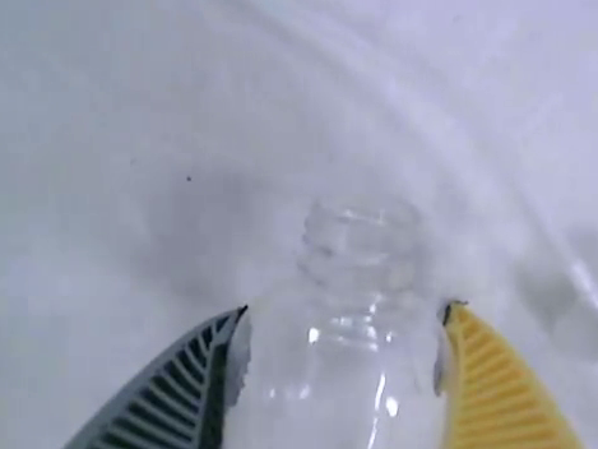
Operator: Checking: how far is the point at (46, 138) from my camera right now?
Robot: ~12.5 centimeters
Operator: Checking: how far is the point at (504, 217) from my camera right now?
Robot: ~12.9 centimeters
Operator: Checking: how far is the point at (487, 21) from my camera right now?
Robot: ~12.1 centimeters
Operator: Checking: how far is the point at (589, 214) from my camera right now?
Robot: ~12.9 centimeters
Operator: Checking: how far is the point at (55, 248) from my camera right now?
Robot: ~12.9 centimeters
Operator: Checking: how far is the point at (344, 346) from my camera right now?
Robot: ~13.0 centimeters
